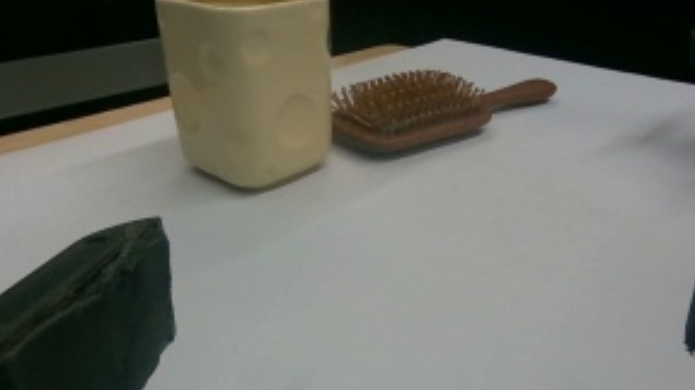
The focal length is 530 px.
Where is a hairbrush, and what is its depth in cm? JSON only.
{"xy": [403, 110], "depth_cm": 38.9}
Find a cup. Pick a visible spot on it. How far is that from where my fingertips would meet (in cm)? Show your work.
Where the fingertips would meet: pixel (424, 255), depth ≈ 11.4 cm
Cup: pixel (243, 32), depth ≈ 27.8 cm
Forward = object depth - fingertip depth = 27.8 - 11.4 = 16.4 cm
Right of the fingertips ≈ -8.2 cm
Down from the fingertips ≈ -10.7 cm
Total distance = √(forward² + right² + down²) = √(16.4² + (-8.2)² + (-10.7)²) = 21.2 cm
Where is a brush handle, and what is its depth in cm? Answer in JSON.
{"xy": [529, 93], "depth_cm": 48.4}
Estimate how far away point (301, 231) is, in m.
0.293
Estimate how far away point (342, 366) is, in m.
0.206
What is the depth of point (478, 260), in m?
0.273
